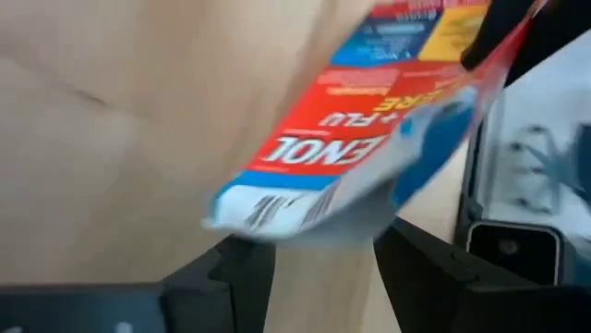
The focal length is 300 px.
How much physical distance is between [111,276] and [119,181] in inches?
1.52

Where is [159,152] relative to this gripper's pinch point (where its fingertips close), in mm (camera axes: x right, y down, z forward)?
(-74, -27, 27)

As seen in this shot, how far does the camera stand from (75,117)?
11.8 centimetres

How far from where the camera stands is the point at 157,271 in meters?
0.131

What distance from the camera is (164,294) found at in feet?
0.112

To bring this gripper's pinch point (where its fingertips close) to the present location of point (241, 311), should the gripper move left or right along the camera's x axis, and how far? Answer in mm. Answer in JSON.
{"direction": "left", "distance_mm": 22}

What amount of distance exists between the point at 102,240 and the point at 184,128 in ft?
0.196

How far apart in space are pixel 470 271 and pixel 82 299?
0.068 meters

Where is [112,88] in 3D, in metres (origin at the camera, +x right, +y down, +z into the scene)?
(-0.080, -0.035, 0.127)

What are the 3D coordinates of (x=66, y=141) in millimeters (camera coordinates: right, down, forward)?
(-91, -11, 116)

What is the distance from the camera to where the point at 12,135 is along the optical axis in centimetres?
10.7

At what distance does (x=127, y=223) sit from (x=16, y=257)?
0.117 feet

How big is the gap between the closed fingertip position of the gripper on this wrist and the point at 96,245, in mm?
92

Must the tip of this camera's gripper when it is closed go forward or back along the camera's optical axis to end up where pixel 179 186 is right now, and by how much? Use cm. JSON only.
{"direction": "forward", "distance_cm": 3.1}

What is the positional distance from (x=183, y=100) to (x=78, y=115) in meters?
0.043

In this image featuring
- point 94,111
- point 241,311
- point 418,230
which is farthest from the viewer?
point 94,111

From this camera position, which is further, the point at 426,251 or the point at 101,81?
the point at 101,81

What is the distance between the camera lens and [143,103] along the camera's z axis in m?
0.134

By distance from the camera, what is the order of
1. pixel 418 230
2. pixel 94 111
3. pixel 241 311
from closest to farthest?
pixel 241 311, pixel 418 230, pixel 94 111

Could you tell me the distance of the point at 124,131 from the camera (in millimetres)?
128

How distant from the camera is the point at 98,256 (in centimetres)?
11.9

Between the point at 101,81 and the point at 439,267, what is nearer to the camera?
the point at 439,267

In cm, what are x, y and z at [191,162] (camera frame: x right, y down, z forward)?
(-5.2, -0.4, 14.5)

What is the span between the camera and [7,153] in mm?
106

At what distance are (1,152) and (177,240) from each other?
71 millimetres

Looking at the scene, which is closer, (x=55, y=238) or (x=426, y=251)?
(x=426, y=251)

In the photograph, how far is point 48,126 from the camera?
0.113 meters
